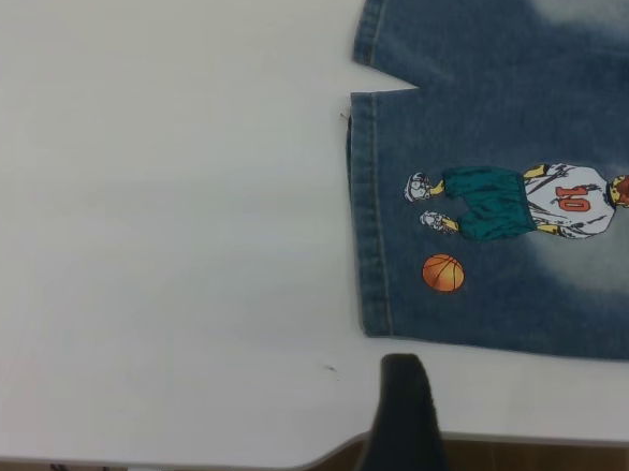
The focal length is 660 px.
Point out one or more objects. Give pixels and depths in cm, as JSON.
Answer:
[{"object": "printed leg", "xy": [505, 233], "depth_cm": 46.8}]

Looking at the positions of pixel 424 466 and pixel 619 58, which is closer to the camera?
pixel 424 466

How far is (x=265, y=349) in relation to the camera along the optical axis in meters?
0.441

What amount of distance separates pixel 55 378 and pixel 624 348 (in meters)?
0.374

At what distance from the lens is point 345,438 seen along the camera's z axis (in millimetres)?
407

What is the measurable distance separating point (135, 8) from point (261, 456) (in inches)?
16.87

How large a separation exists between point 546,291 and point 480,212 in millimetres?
73

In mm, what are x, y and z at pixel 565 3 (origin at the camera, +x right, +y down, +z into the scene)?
(214, -198, 572)

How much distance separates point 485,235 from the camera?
0.469 meters

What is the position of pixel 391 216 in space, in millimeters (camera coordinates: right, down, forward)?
(56, -14, 479)

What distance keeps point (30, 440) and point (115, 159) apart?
22.3cm

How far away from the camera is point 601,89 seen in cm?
51.9

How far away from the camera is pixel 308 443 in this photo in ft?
1.340

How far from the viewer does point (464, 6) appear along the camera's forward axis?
581 millimetres

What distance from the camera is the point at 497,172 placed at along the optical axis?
1.616 feet

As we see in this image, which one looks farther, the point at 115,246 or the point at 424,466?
the point at 115,246

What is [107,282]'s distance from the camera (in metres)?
0.478
